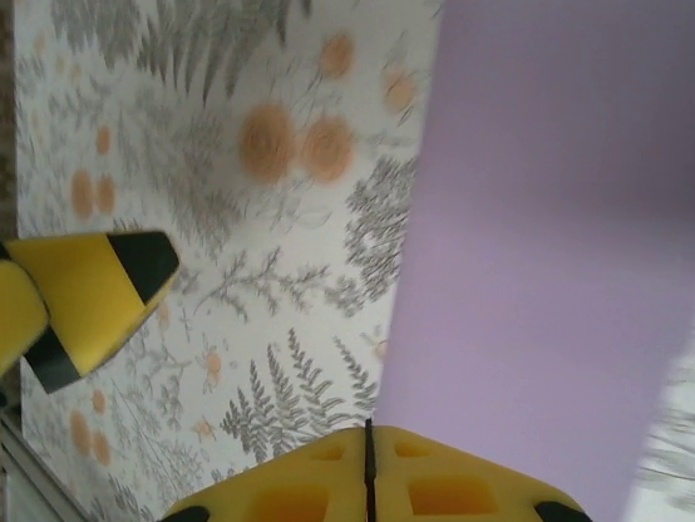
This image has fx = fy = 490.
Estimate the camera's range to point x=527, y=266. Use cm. The camera is 16.3cm from point x=527, y=266.
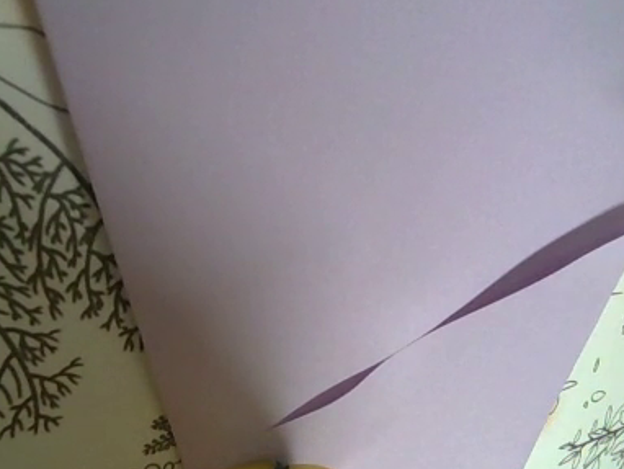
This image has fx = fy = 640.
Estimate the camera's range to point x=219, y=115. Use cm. The camera is 7.0cm from point x=219, y=115.
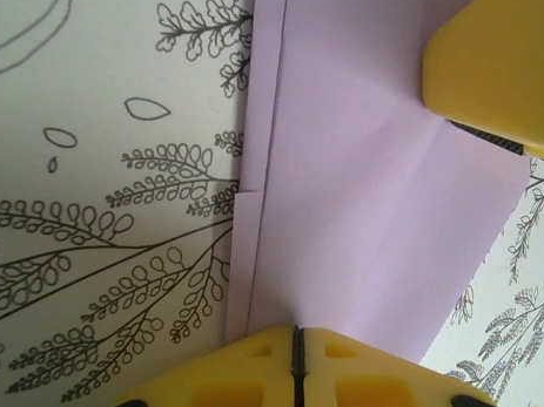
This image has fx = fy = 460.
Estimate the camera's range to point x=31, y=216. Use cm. The camera is 6.5cm from point x=31, y=216.
